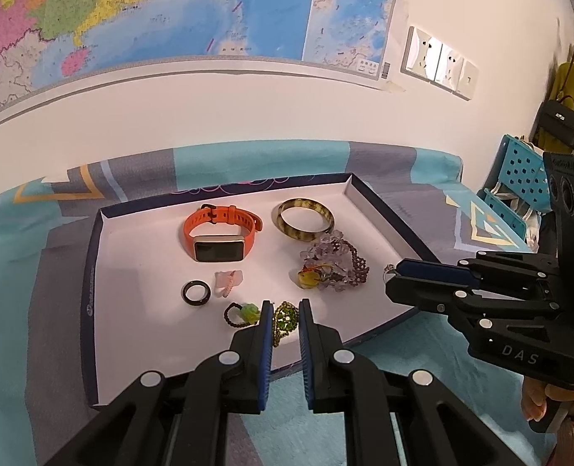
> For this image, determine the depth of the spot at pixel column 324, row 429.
0.127 m
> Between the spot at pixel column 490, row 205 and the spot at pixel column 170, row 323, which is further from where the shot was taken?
The spot at pixel column 490, row 205
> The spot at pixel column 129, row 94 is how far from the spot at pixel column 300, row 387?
0.327 m
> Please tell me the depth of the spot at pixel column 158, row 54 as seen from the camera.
0.203 m
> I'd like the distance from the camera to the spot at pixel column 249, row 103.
0.290 m
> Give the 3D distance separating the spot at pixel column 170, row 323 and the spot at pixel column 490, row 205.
0.969 m
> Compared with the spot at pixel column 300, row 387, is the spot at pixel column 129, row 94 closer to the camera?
No
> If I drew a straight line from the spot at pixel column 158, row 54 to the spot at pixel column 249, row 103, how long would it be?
0.132 m
